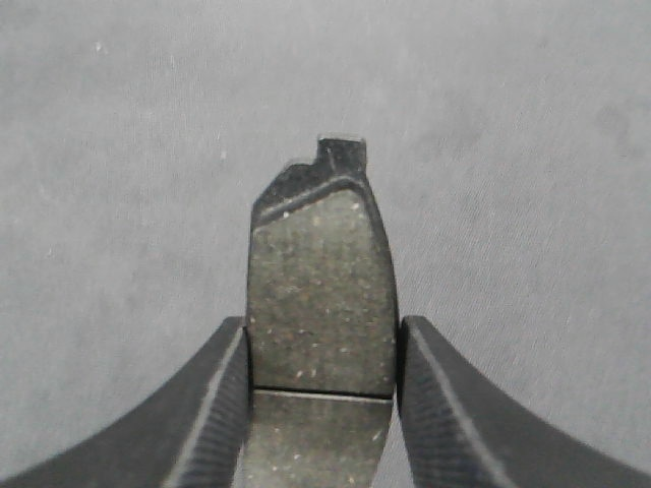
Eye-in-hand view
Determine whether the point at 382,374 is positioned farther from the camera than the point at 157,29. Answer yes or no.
No.
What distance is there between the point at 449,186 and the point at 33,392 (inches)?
About 11.8 inches.
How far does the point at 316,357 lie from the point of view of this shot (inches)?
About 4.4 inches.
